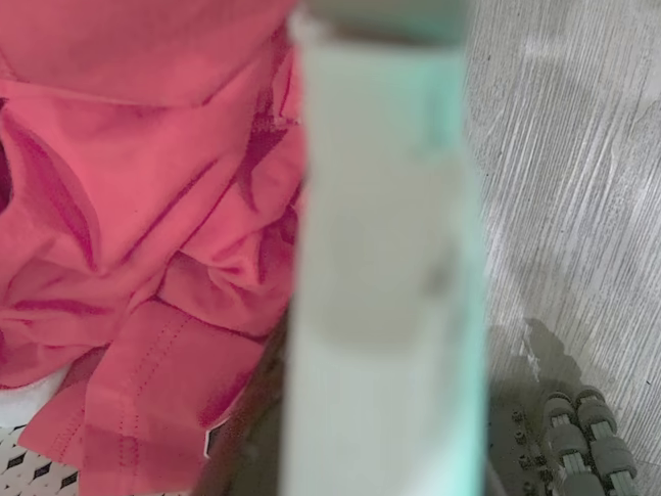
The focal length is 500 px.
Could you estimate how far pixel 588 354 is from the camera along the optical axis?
37.0 centimetres

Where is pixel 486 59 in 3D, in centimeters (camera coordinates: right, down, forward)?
(10.3, -12.4, 33.0)

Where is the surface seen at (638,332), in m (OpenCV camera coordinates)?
(0.222, 0.061, 0.354)

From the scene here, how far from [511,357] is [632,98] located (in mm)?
203

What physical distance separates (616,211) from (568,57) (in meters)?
0.107

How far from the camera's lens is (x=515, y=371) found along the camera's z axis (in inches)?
15.40

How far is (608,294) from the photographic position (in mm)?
352

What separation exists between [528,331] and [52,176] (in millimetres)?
341

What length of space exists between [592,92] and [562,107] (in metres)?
0.020

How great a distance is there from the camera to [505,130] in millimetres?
340

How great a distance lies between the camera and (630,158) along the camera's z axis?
32.4 centimetres

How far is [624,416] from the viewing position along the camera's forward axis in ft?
1.226

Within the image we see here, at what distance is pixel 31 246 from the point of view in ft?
0.479

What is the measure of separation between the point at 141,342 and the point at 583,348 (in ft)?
1.078

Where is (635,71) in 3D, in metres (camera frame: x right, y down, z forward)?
(0.191, -0.111, 0.309)

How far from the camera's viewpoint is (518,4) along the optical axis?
1.034 ft

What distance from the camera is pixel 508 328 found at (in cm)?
38.3
